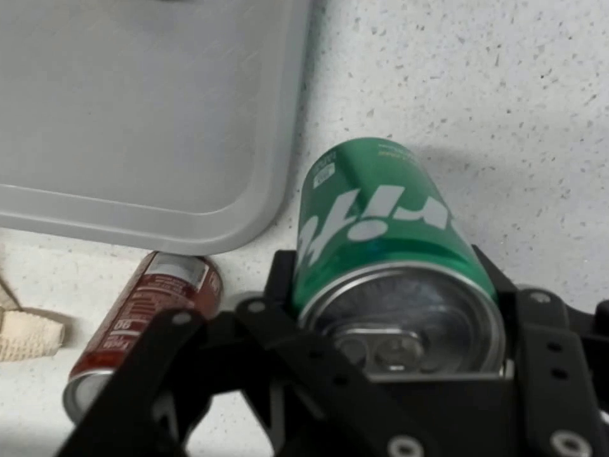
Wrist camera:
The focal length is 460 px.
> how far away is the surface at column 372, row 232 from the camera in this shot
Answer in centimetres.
Approximately 13.0 cm.
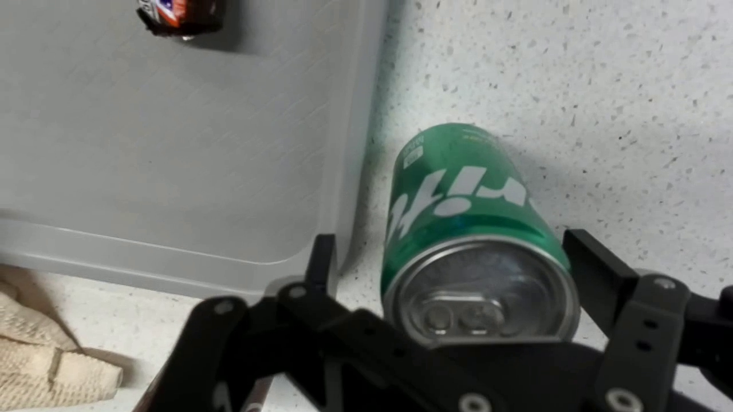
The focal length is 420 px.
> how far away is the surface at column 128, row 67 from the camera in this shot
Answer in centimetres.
Approximately 19.8 cm.
